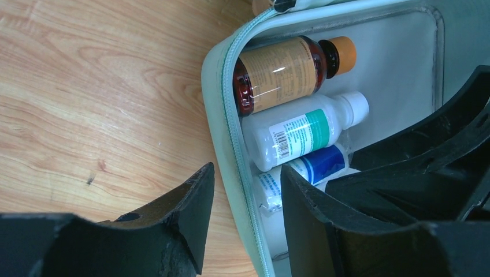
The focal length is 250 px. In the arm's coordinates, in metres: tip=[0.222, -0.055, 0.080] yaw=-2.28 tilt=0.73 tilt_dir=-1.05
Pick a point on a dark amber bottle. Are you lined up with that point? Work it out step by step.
Dark amber bottle: pixel (281, 72)
Going straight down, the gripper lands at: (247, 170)
Gap right in the picture ≈ 0.028 m
Gap up in the picture ≈ 0.058 m
Picture right, in the arm's axes = (cos(yaw), sin(yaw)) = (cos(-2.28), sin(-2.28)) = (-0.651, -0.759)
Picture up, in the arm's axes = (-sin(yaw), cos(yaw)) = (0.759, -0.651)
Move = gap right × picture right + gap up × picture up = 0.028 × (-0.651, -0.759) + 0.058 × (0.759, -0.651) = (0.026, -0.059) m
Target = tip + move = (0.222, -0.055) + (0.026, -0.059) = (0.248, -0.114) m
Length of the move = √(0.026² + (-0.059)²) = 0.064 m
Lined up (within 0.02 m)? 0.064 ≥ 0.02, so no
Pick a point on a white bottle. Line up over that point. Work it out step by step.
White bottle: pixel (298, 127)
Going straight down, the gripper lands at: (247, 170)
Gap right in the picture ≈ 0.044 m
Gap up in the picture ≈ 0.021 m
Picture right, in the arm's axes = (cos(yaw), sin(yaw)) = (cos(-2.28), sin(-2.28)) = (-0.651, -0.759)
Picture up, in the arm's axes = (-sin(yaw), cos(yaw)) = (0.759, -0.651)
Move = gap right × picture right + gap up × picture up = 0.044 × (-0.651, -0.759) + 0.021 × (0.759, -0.651) = (-0.013, -0.047) m
Target = tip + move = (0.222, -0.055) + (-0.013, -0.047) = (0.209, -0.102) m
Length of the move = √((-0.013)² + (-0.047)²) = 0.049 m
Already lined up (within 0.02 m)? 0.049 ≥ 0.02, so no
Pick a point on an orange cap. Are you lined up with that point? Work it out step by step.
Orange cap: pixel (342, 42)
Going straight down, the gripper lands at: (247, 170)
Gap right in the picture ≈ 0.082 m
Gap up in the picture ≈ 0.082 m
Picture right, in the arm's axes = (cos(yaw), sin(yaw)) = (cos(-2.28), sin(-2.28)) = (-0.651, -0.759)
Picture up, in the arm's axes = (-sin(yaw), cos(yaw)) = (0.759, -0.651)
Move = gap right × picture right + gap up × picture up = 0.082 × (-0.651, -0.759) + 0.082 × (0.759, -0.651) = (0.009, -0.116) m
Target = tip + move = (0.222, -0.055) + (0.009, -0.116) = (0.231, -0.171) m
Length of the move = √(0.009² + (-0.116)²) = 0.116 m
Lined up (within 0.02 m)? 0.116 ≥ 0.02, so no
